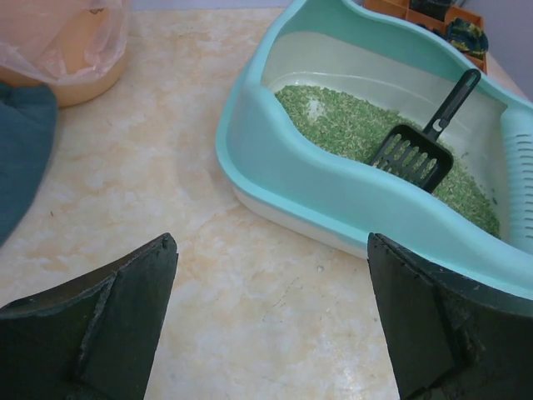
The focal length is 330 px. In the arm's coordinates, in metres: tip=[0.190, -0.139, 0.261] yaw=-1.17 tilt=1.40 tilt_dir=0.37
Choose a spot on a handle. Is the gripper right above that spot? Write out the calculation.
Handle: pixel (461, 91)
Where the gripper would land: (235, 329)
Gap right in the picture ≈ 0.283 m
Gap up in the picture ≈ 0.294 m
Picture right, in the arm's axes = (cos(yaw), sin(yaw)) = (cos(-1.17), sin(-1.17)) = (0.390, -0.921)
Picture up, in the arm's axes = (-sin(yaw), cos(yaw)) = (0.921, 0.390)
Move = gap right * picture right + gap up * picture up = 0.283 * (0.390, -0.921) + 0.294 * (0.921, 0.390) = (0.381, -0.146) m
New position = tip + move = (0.190, -0.139) + (0.381, -0.146) = (0.571, -0.285) m
Length of the move = sqrt(0.381^2 + (-0.146)^2) = 0.408 m
Lined up (within 0.02 m)? 0.408 >= 0.02, so no
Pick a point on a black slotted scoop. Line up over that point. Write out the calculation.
Black slotted scoop: pixel (410, 153)
Where the gripper would land: (235, 329)
Gap right in the picture ≈ 0.246 m
Gap up in the picture ≈ 0.251 m
Picture right, in the arm's axes = (cos(yaw), sin(yaw)) = (cos(-1.17), sin(-1.17)) = (0.390, -0.921)
Picture up, in the arm's axes = (-sin(yaw), cos(yaw)) = (0.921, 0.390)
Move = gap right * picture right + gap up * picture up = 0.246 * (0.390, -0.921) + 0.251 * (0.921, 0.390) = (0.327, -0.129) m
New position = tip + move = (0.190, -0.139) + (0.327, -0.129) = (0.517, -0.268) m
Length of the move = sqrt(0.327^2 + (-0.129)^2) = 0.352 m
Lined up before the move (within 0.02 m)? 0.352 >= 0.02, so no
